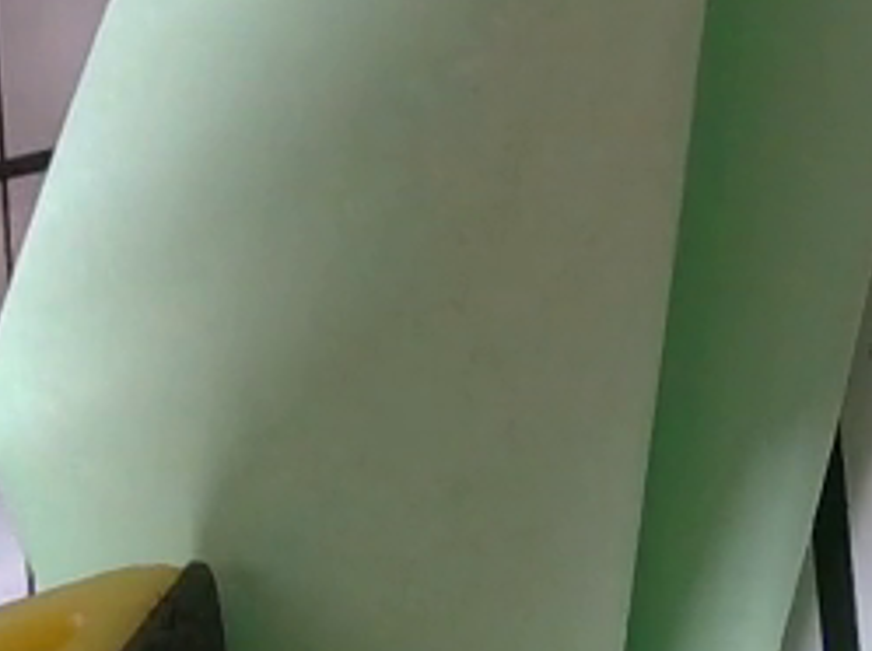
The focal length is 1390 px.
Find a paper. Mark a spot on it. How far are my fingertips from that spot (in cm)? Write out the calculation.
Where the fingertips would meet: at (572, 633), depth ≈ 9.3 cm
Paper: at (327, 344), depth ≈ 10.4 cm
Ahead = object depth − fingertip depth = 10.4 − 9.3 = 1.1 cm
Right of the fingertips ≈ -1.8 cm
Down from the fingertips ≈ -1.8 cm
Distance = √(ahead² + right² + down²) = √(1.1² + (-1.8)² + (-1.8)²) = 2.8 cm
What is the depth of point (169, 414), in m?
0.107
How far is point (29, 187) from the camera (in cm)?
25.7
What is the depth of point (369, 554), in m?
0.105
